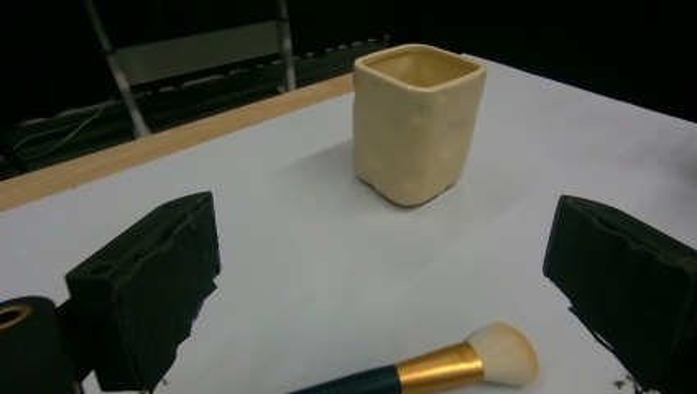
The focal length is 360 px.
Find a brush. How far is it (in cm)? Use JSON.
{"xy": [492, 357], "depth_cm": 19.2}
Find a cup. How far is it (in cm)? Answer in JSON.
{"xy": [421, 105], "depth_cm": 24.5}
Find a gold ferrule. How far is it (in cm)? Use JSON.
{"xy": [449, 368], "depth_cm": 19.1}
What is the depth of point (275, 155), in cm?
38.0
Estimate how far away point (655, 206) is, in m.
0.32
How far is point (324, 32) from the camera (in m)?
2.44
